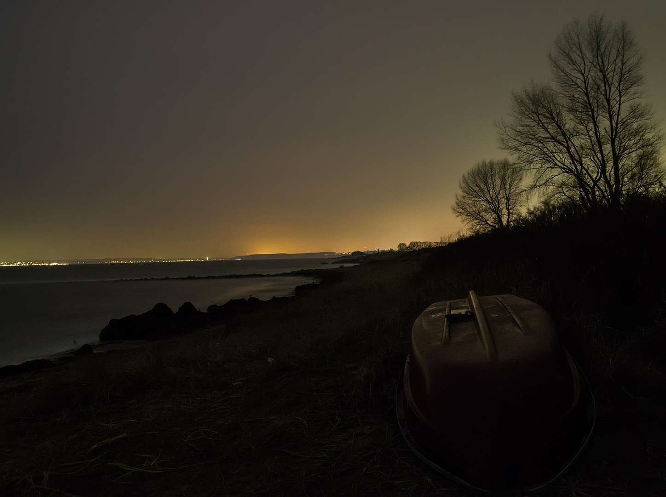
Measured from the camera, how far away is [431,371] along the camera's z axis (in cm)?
256

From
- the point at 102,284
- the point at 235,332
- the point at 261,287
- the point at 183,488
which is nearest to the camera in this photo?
the point at 183,488

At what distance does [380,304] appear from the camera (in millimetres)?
10297

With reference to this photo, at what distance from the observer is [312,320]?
10.7m

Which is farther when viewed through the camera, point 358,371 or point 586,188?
point 586,188

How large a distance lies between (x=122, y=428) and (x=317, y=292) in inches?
745

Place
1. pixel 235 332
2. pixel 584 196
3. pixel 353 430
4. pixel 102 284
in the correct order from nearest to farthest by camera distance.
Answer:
pixel 353 430 < pixel 235 332 < pixel 584 196 < pixel 102 284

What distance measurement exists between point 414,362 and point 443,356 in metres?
0.43

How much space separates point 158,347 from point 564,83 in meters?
19.6

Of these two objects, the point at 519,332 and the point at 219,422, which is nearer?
the point at 519,332

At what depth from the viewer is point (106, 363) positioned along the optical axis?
6.05 metres

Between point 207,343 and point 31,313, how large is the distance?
79.3ft

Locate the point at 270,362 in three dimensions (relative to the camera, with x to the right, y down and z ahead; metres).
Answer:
(-1.03, 1.89, 5.88)

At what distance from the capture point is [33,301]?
3225 centimetres

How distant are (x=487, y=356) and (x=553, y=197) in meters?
16.5

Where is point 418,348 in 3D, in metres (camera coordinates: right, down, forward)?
(0.70, 0.82, 2.94)

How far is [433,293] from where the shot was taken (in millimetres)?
7254

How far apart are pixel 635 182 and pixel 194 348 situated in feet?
52.2

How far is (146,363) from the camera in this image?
5.56 m

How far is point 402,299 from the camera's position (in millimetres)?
9133

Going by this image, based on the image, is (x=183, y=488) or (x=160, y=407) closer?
(x=183, y=488)

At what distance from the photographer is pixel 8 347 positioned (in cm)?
1405

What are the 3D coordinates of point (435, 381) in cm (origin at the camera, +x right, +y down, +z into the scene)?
(71, 93, 249)
